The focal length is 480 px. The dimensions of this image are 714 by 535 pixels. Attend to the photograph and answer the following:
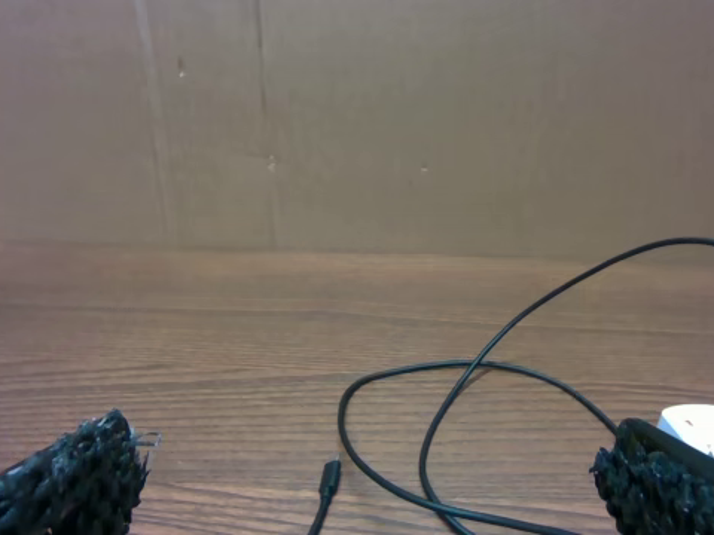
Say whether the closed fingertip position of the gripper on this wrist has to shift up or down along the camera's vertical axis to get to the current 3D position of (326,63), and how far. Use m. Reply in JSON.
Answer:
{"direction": "up", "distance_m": 0.270}

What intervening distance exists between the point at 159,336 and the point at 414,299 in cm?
25.9

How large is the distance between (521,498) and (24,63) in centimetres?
70.0

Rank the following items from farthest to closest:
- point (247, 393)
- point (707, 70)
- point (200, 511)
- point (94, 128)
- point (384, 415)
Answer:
point (94, 128)
point (707, 70)
point (247, 393)
point (384, 415)
point (200, 511)

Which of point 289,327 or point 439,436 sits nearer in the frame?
point 439,436

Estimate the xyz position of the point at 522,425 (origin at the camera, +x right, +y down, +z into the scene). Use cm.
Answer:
(12.3, 11.8, 35.3)

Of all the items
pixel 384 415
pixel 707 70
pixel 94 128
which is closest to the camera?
pixel 384 415

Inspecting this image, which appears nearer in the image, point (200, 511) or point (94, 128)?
point (200, 511)

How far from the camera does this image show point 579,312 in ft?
1.623

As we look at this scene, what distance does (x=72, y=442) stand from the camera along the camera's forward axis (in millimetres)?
79

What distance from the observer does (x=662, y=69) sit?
51.7 centimetres

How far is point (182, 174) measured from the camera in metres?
0.629

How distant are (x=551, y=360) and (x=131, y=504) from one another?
39.6 cm

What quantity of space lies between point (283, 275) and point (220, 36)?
28.4 centimetres

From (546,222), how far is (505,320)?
187mm

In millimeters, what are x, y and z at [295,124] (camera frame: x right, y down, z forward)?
(-74, -174, 589)

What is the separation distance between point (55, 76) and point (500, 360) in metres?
0.607

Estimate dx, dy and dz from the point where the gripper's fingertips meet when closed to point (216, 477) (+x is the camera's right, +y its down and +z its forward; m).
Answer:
(-0.096, 0.103, 0.225)

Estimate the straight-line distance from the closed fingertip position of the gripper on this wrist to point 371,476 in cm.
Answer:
24.1

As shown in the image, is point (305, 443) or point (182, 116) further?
point (182, 116)

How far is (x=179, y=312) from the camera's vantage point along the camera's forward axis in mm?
509

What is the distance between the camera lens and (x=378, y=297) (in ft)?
1.742

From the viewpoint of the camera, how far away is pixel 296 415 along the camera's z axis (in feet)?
1.209

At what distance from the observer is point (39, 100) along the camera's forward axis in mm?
609

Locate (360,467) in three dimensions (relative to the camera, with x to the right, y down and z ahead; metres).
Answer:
(0.003, 0.133, 0.320)

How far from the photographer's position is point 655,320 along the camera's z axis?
18.81 inches

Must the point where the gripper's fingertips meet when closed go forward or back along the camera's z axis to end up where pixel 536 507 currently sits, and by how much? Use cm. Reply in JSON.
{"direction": "forward", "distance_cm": 19.6}
